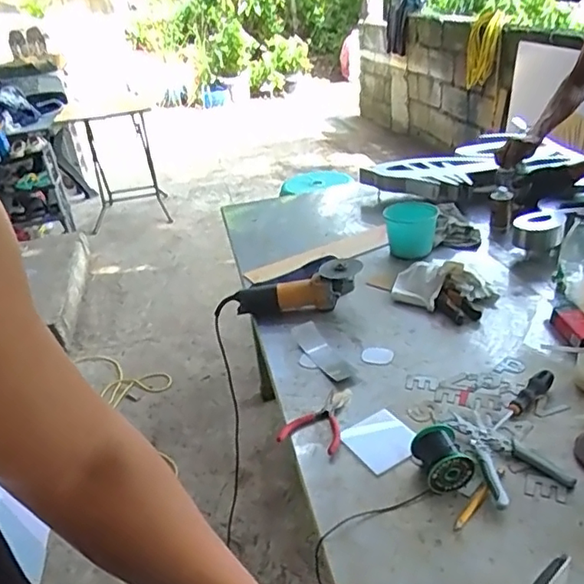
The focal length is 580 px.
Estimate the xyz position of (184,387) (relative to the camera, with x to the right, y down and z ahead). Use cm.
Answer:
(-42.4, 37.6, 226.7)

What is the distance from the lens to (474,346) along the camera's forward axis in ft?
3.721

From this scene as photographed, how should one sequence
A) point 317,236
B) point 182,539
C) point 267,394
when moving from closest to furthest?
point 182,539 < point 317,236 < point 267,394

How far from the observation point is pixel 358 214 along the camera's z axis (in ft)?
5.626

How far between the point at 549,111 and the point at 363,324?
1241 mm

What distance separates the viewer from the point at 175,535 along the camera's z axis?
1.479ft

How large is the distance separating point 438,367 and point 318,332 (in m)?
0.245

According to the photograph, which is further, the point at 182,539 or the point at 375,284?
the point at 375,284

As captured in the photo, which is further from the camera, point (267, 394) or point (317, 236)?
point (267, 394)

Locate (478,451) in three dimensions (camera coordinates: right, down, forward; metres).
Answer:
(0.286, 0.244, 0.882)

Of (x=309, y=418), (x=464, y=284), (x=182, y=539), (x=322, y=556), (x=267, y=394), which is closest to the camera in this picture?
(x=182, y=539)

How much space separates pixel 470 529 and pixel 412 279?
2.102 feet

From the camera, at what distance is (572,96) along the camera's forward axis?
1788 mm

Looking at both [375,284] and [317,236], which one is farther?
[317,236]

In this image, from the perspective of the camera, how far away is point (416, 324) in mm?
1206

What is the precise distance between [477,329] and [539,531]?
49.2 cm

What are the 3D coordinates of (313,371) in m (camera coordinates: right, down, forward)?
(0.040, 0.151, 1.093)

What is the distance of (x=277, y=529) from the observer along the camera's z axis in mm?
1766

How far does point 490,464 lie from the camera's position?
2.761 feet

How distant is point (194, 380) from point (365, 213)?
3.323 ft

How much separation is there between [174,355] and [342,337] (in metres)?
1.332

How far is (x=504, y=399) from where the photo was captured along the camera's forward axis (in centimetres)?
97.2

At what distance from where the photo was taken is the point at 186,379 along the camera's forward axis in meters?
2.275
